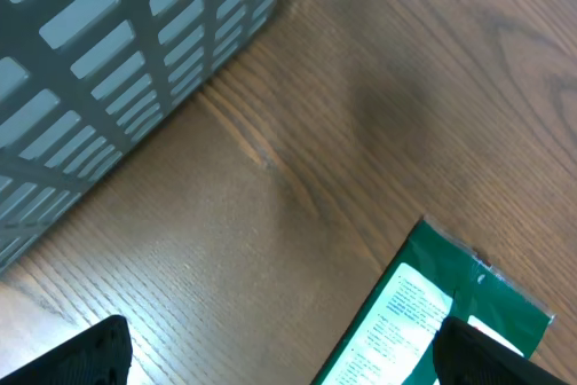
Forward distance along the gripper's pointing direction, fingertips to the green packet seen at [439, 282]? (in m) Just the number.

0.174

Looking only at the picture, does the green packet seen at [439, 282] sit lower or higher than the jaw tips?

higher

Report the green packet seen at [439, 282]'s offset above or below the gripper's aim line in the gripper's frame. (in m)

0.116 down

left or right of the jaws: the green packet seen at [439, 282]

right

